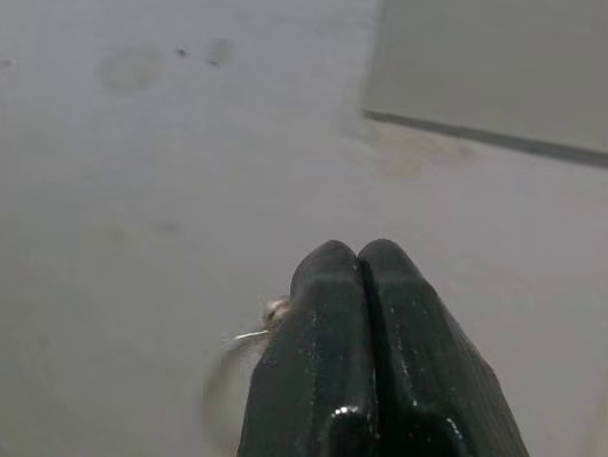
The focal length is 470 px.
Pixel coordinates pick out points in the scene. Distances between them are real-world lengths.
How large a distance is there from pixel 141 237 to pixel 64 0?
0.248 metres

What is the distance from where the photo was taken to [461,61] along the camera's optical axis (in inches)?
14.03

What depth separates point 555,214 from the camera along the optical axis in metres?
0.374

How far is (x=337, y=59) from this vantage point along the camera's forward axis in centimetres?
38.7

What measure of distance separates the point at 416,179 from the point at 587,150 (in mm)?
130

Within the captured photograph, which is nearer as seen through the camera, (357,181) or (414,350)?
(414,350)

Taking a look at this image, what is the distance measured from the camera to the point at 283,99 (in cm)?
41.6

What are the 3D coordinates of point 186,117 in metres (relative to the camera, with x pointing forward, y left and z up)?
(0.458, 0.115, 0.108)

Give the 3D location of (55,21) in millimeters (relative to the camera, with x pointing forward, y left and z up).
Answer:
(471, 248, 207)

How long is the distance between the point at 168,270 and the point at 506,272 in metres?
0.359

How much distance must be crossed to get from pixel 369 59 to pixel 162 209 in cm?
27.2

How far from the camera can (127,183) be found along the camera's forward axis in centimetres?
51.4

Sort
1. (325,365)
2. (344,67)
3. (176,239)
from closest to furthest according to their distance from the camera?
(325,365) < (344,67) < (176,239)

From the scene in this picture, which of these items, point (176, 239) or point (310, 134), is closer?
point (310, 134)

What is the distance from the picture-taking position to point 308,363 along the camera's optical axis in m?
0.060

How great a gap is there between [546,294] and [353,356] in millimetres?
395

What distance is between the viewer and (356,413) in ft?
0.182

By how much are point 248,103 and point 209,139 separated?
0.057 m

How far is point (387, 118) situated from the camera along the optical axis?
390 millimetres

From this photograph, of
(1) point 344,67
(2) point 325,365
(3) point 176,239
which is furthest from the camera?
(3) point 176,239

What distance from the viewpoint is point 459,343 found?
0.066 meters

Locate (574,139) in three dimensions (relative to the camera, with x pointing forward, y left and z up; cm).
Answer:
(35.2, -20.5, 6.8)

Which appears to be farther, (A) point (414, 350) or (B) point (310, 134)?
(B) point (310, 134)
